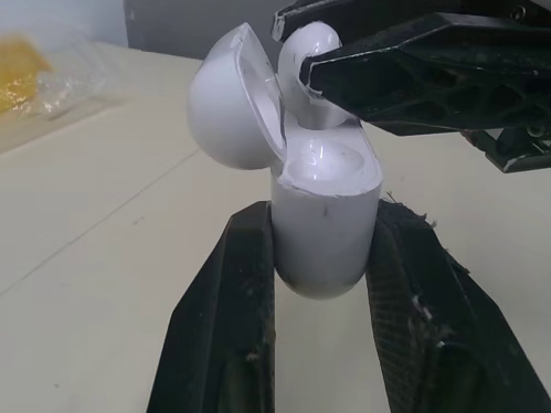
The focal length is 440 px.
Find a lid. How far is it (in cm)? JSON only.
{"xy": [234, 108], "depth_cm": 7.2}
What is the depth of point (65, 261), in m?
0.265
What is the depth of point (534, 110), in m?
0.103
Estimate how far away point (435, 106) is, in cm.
9.4
